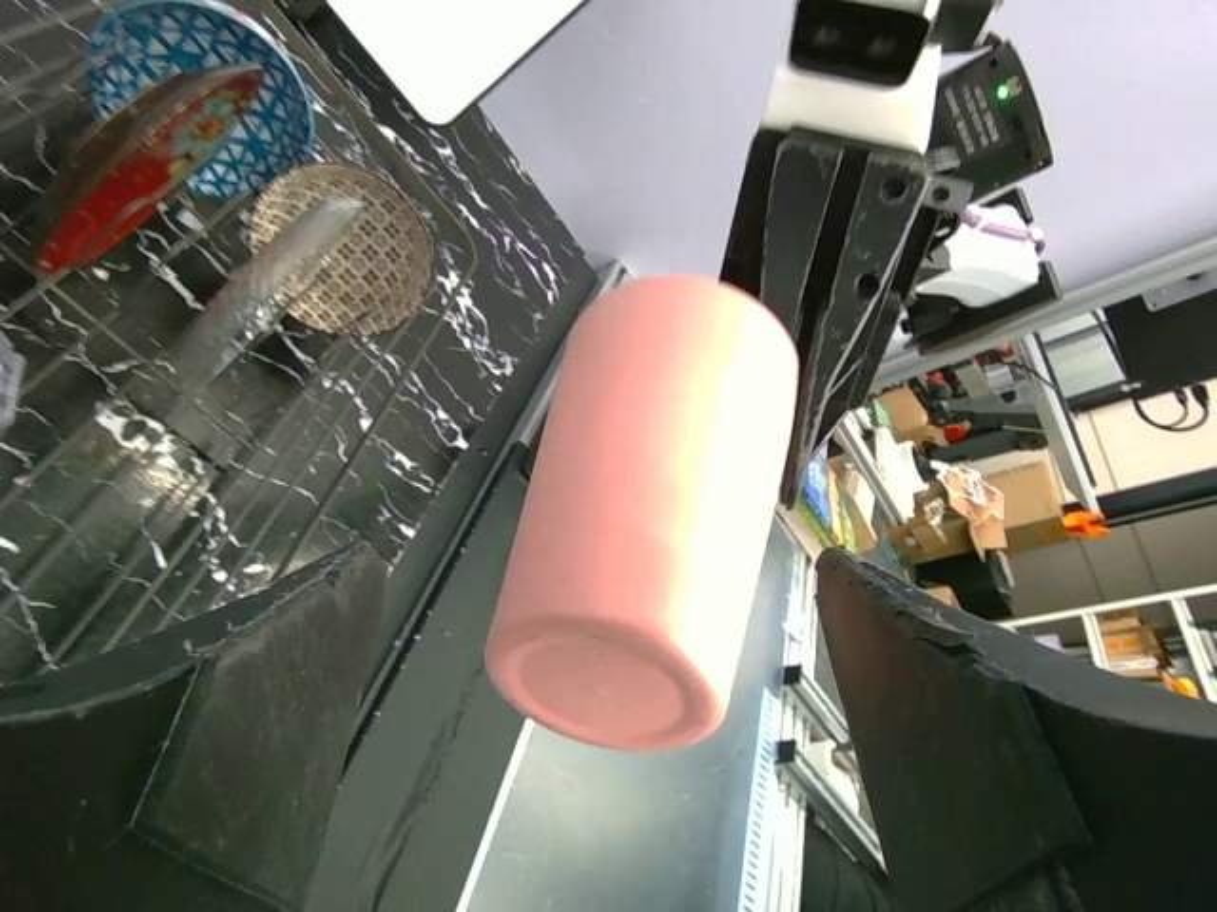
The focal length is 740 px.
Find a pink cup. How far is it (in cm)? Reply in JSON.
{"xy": [622, 612], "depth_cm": 15.9}
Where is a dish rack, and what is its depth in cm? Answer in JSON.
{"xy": [141, 523], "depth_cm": 40.8}
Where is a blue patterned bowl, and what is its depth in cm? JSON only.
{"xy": [145, 42], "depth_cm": 41.1}
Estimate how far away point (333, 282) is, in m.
0.50
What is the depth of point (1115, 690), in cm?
7.8
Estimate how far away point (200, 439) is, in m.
0.45
